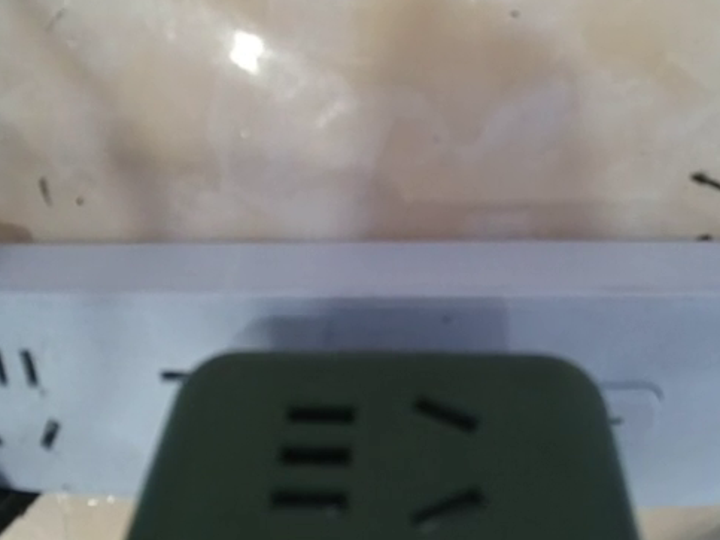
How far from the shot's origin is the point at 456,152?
137mm

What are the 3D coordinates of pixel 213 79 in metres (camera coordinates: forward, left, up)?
(0.135, 0.027, 0.035)

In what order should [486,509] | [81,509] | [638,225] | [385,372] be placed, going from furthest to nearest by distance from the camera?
[81,509], [638,225], [385,372], [486,509]

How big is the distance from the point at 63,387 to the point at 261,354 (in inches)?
1.94

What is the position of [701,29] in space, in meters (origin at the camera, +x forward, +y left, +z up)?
(0.125, -0.061, 0.043)

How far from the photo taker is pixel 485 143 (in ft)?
0.447

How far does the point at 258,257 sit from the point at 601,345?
6.0 cm

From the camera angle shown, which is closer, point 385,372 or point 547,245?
point 385,372

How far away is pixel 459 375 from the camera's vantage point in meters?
0.097

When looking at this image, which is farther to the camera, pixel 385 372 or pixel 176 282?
pixel 176 282

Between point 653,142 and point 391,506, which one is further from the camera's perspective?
point 653,142

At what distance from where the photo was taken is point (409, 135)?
137 mm

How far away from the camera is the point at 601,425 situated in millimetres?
89

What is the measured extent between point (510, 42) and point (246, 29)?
0.047 metres

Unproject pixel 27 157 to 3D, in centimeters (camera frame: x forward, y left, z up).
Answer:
(14.3, 6.6, 2.2)

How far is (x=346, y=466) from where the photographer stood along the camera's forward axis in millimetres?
82

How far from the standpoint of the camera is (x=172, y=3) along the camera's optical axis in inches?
5.15

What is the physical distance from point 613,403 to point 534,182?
0.141 feet

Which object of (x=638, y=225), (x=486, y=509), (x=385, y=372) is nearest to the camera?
(x=486, y=509)

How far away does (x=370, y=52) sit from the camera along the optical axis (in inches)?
5.19

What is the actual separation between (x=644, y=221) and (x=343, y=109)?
0.198ft

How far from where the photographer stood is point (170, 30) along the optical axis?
0.133 m
